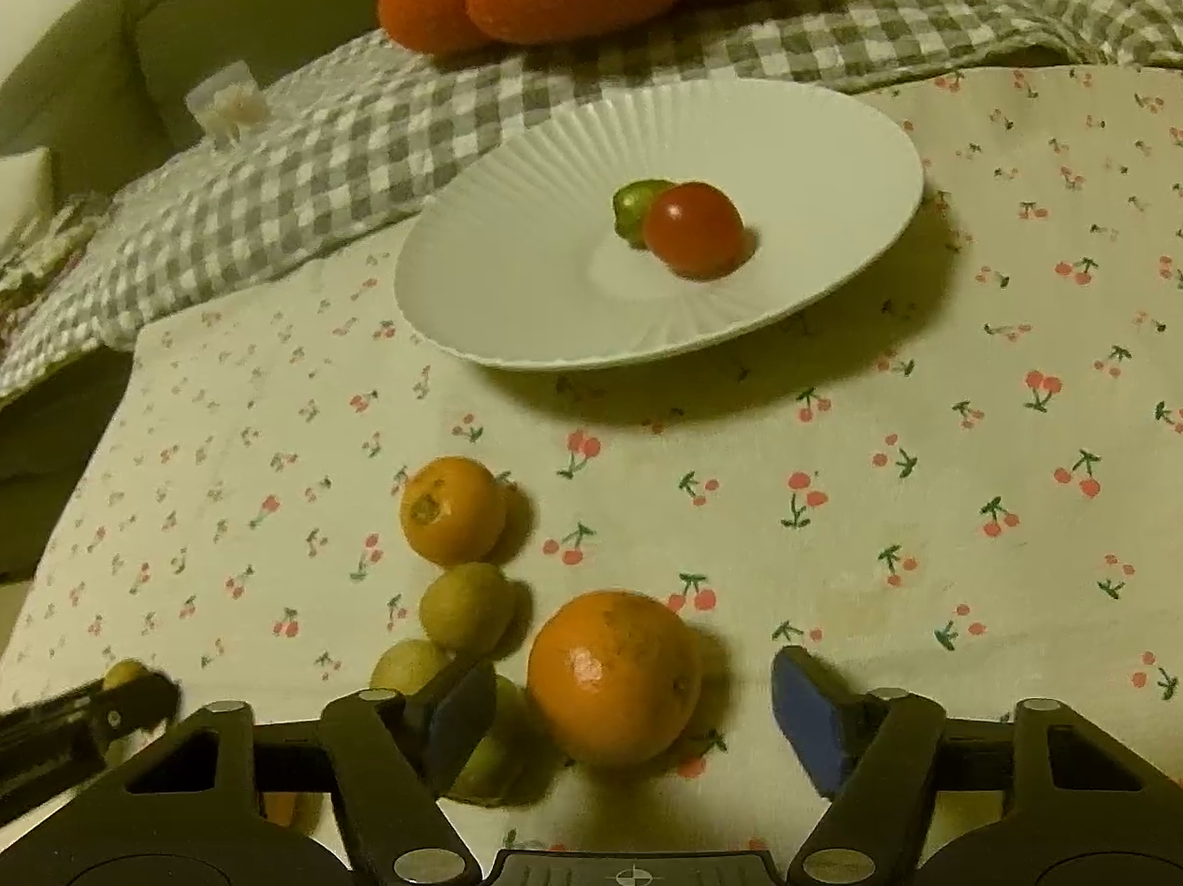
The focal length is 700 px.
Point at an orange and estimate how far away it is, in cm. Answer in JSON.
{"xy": [612, 673], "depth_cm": 14.6}
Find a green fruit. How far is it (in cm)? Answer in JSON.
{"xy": [632, 200], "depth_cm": 27.2}
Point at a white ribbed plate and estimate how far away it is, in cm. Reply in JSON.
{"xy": [512, 272], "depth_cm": 28.0}
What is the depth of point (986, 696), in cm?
14.5
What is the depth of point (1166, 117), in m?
0.247
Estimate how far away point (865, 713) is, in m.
0.095
